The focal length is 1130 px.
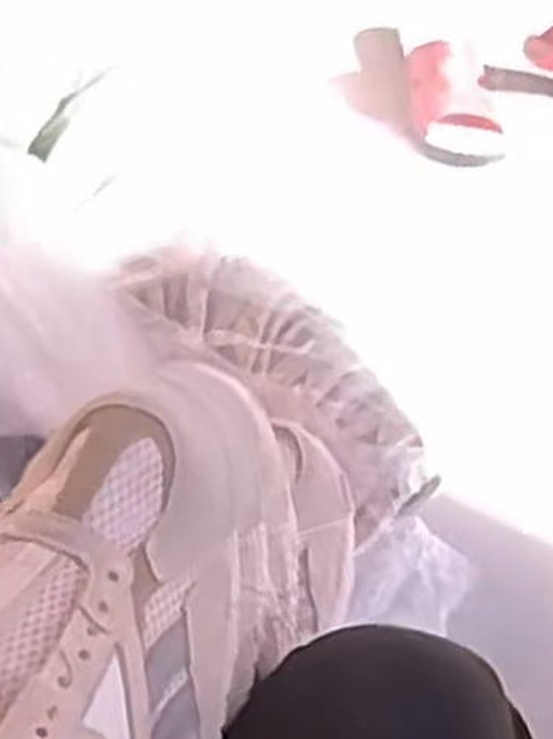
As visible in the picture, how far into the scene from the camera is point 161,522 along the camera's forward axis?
383 millimetres

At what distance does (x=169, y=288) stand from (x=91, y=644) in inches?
22.11

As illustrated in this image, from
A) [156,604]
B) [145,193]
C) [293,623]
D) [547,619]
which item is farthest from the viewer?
[145,193]

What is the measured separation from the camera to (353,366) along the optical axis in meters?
0.81

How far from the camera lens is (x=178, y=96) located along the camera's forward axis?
117.1 centimetres

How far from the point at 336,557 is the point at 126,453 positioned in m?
0.18

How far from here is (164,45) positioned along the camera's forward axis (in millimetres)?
1205

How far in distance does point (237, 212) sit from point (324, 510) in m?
0.63

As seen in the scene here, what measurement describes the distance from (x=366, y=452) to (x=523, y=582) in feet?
0.65

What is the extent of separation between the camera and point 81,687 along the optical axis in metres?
0.32

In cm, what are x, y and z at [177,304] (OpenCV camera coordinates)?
(-7.5, -4.8, 86.6)

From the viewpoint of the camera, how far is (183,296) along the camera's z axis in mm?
867

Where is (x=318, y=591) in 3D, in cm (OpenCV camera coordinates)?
(1.9, 10.3, 51.2)

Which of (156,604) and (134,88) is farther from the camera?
(134,88)

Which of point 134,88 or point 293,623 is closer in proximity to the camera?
point 293,623

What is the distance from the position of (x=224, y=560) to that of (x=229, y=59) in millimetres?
909

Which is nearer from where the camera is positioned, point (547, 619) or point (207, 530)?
point (207, 530)

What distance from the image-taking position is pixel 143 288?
34.91 inches

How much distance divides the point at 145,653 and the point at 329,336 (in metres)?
0.49

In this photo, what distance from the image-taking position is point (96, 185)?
1.10 m

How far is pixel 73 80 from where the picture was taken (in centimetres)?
118.6

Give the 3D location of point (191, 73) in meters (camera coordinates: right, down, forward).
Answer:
(-0.086, -0.297, 1.190)

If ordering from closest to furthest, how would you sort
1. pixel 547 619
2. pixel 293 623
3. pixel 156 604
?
1. pixel 156 604
2. pixel 293 623
3. pixel 547 619
